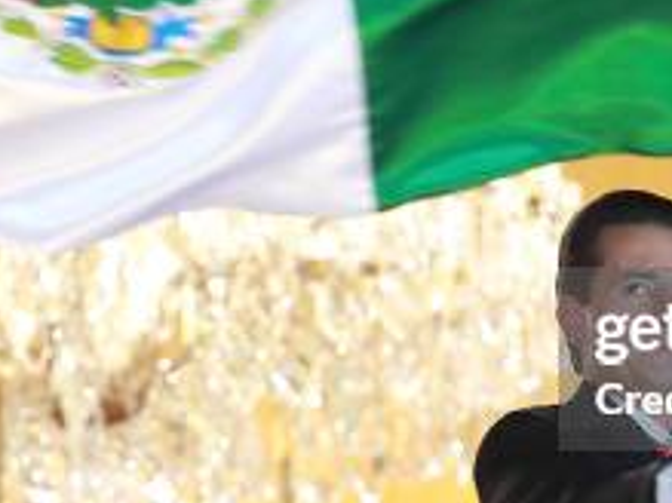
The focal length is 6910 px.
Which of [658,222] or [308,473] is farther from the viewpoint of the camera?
[308,473]

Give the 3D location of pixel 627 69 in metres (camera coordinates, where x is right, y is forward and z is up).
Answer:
(0.34, 8.10, 0.21)

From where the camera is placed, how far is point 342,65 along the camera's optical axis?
27.1 ft

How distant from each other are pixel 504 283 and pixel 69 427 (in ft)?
3.03

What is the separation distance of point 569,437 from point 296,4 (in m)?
0.63

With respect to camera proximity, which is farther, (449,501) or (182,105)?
(449,501)

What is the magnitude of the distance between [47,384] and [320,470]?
99 cm

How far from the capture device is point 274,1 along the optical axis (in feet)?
27.3

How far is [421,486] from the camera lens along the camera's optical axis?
50.1ft

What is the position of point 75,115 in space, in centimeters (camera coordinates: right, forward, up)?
(-31, 809, 16)

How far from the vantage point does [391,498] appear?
1527cm

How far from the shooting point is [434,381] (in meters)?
14.1

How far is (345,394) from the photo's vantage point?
14.0 meters

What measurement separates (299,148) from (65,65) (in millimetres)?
295

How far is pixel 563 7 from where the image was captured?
8.20m

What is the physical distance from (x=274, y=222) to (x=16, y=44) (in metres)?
5.20

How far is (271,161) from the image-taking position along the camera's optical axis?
323 inches

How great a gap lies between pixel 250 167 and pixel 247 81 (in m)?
0.12

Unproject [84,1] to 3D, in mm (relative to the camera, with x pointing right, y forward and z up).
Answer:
(-301, 8273, 299)

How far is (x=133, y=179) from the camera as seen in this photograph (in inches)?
317

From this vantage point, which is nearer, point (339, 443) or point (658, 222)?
point (658, 222)
